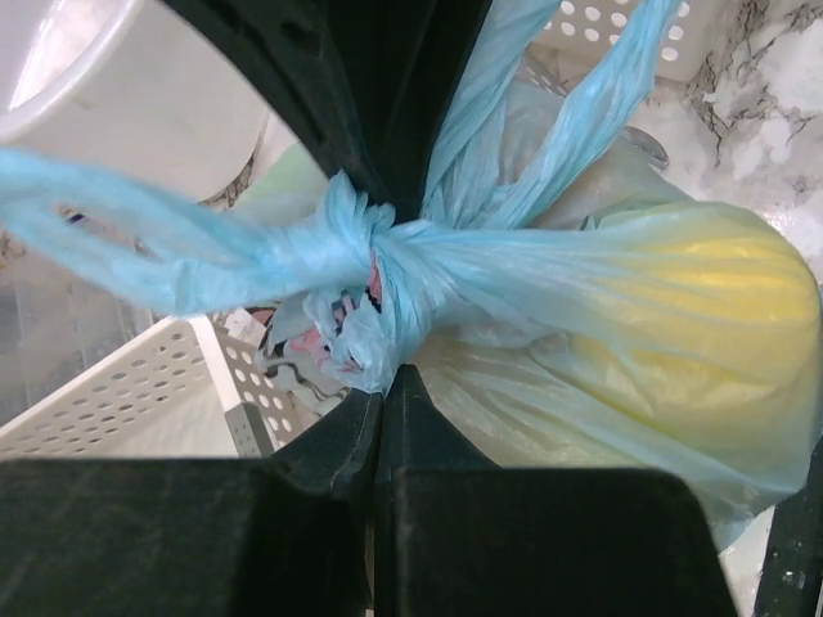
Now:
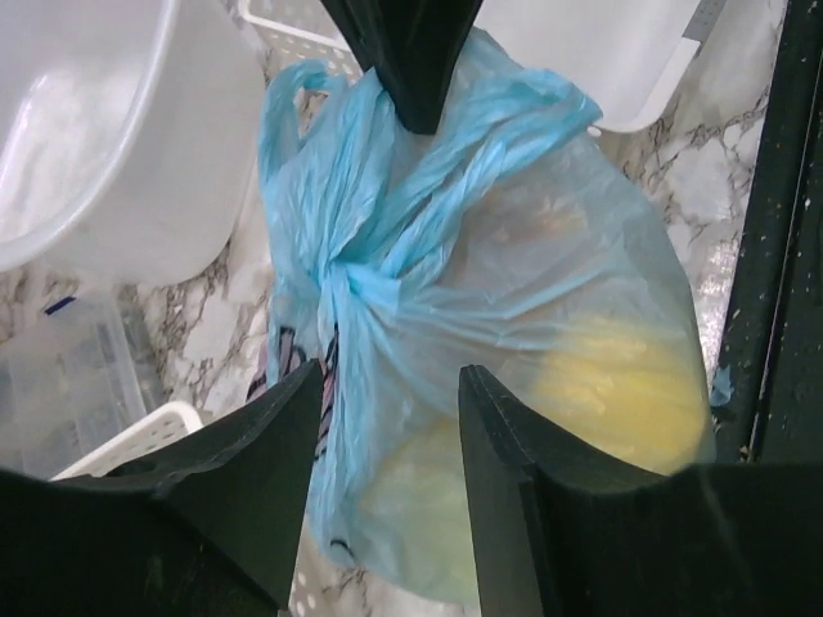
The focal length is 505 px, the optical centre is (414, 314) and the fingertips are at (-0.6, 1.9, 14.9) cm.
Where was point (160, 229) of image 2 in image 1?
[174, 126]
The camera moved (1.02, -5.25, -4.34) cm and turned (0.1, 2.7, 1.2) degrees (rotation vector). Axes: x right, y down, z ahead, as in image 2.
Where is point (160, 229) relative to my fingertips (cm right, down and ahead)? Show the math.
Match in image 1: (174, 126)
Lens distortion: small
Corrected for the turn = (174, 126) rotated by (-0.1, -2.7, -1.2) degrees = (140, 128)
Parallax in y = 128 - 229 = -101 px
Pixels from centre = 128 - 314 = -186 px
Depth = (focal length * move down - pixels from centre * move ahead) / parallax = (505 * (-5.25) - (-186) * (-4.34)) / (-101) = (-2651.25 - 807.24) / (-101) = -3458.49 / (-101) = 34.2 cm
Right of the camera ≈ -17.4 cm
Down from the camera ≈ -5.8 cm
From the fingertips = (right, down, depth) - fingertips = (-17.4, -5.8, 34.2) - (-0.6, 1.9, 14.9) = (-16.8, -7.7, 19.3) cm
Between the fingers? no
